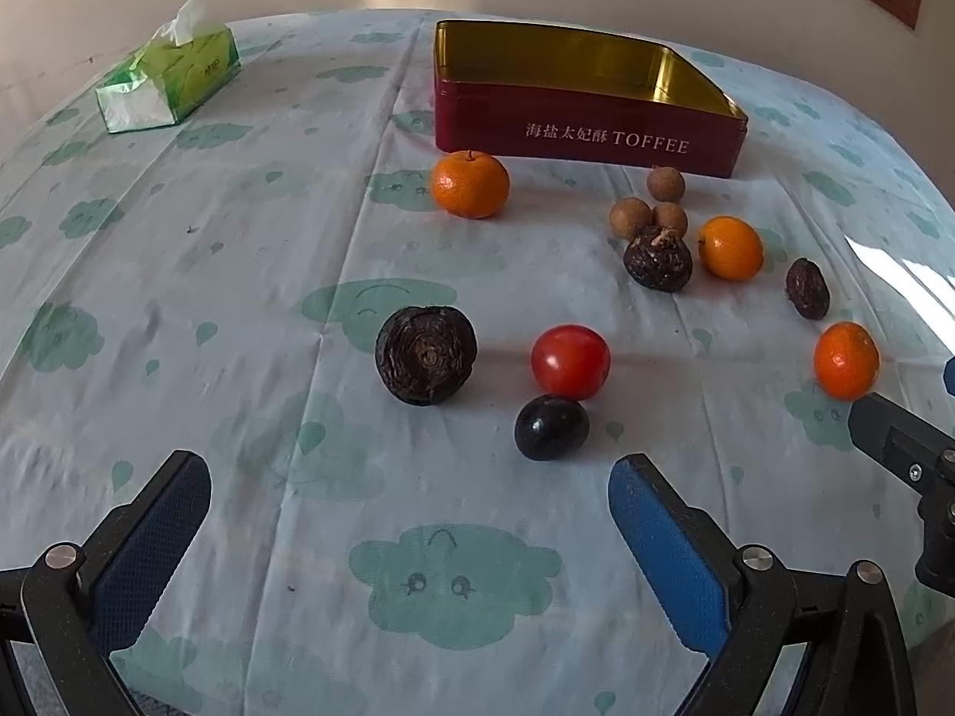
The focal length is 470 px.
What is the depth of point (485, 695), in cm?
11.1
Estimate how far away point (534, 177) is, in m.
0.28
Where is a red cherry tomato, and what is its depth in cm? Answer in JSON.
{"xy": [569, 359], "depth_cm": 16.4}
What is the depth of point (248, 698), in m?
0.11
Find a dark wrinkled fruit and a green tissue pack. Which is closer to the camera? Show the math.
Dark wrinkled fruit: at (425, 345), depth: about 17.2 cm
Green tissue pack: at (185, 64), depth: about 35.5 cm
Compare the depths: 17.2 < 35.5
Closer: dark wrinkled fruit
